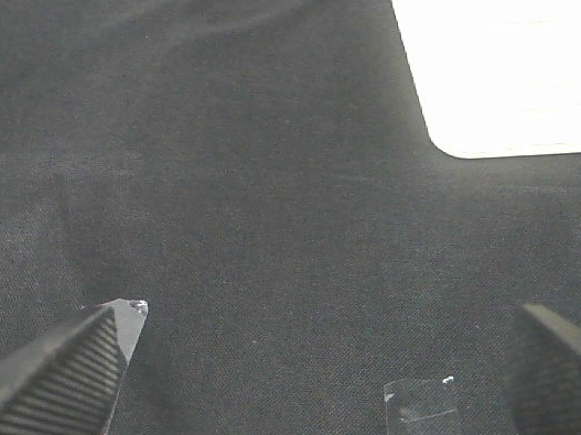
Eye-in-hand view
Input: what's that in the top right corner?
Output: it's a flat, bright white object with a rounded corner, but i can't tell exactly what it is.
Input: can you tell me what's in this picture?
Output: a dark cloth surface seen between two blurry ridged gripper fingers, with a bright white round-cornered object at the top right and what look like bits of clear tape or plastic near the bottom.
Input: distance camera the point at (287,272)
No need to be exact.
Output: 415 mm
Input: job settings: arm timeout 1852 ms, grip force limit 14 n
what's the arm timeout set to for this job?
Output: 1852 ms
